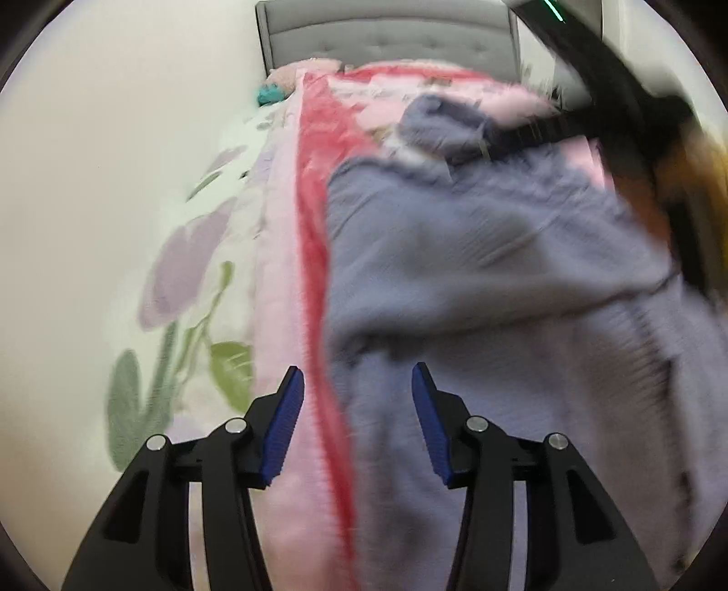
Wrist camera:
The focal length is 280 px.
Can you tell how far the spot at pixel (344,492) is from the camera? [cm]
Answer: It's 13.6 centimetres away.
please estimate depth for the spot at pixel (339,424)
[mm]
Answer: Its depth is about 154 millimetres.
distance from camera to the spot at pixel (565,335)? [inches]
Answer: About 6.6 inches from the camera.
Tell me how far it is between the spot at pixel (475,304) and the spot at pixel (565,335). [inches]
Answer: Around 3.2 inches.
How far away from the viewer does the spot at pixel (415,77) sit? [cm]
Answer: About 88.8 centimetres from the camera.
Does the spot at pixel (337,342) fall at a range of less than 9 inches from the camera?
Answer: Yep.
